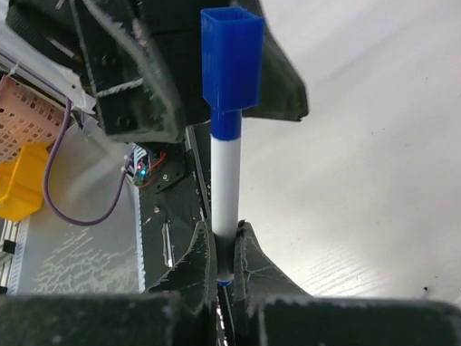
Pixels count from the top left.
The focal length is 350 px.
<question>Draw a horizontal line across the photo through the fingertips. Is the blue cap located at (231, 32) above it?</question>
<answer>yes</answer>
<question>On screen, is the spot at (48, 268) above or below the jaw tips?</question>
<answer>below</answer>
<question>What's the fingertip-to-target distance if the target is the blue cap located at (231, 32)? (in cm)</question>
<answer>8.6</answer>
